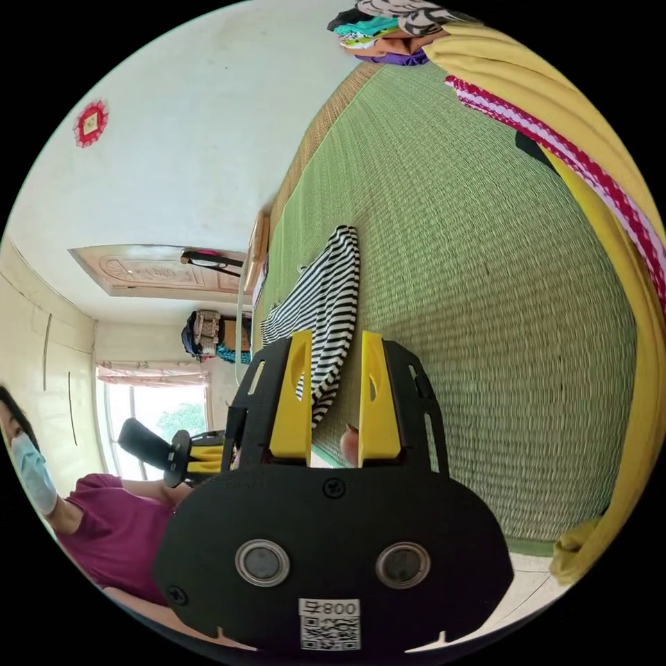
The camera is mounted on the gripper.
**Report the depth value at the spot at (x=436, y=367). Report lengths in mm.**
143

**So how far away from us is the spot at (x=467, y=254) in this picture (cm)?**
12.2

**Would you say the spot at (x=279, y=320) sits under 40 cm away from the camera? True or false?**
false

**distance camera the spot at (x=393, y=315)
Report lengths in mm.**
191

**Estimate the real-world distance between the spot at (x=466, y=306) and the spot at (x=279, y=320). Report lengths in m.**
0.542

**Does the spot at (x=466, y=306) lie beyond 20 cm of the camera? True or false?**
false

